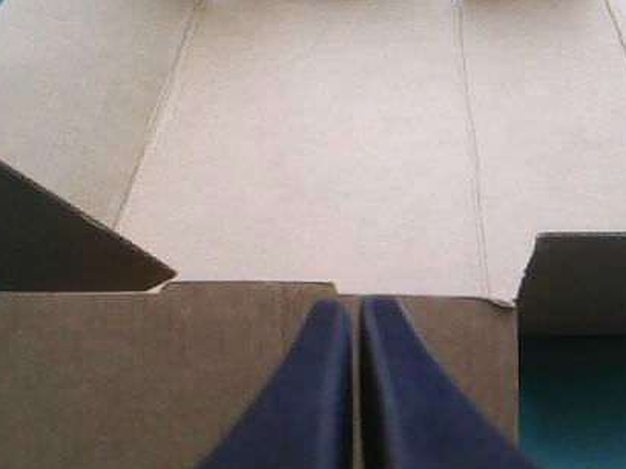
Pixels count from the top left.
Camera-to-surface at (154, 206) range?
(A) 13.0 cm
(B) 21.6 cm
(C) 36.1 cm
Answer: (C)
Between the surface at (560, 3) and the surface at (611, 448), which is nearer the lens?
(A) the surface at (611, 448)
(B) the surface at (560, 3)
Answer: (A)
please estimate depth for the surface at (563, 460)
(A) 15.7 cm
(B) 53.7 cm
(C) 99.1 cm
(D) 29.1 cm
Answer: (D)
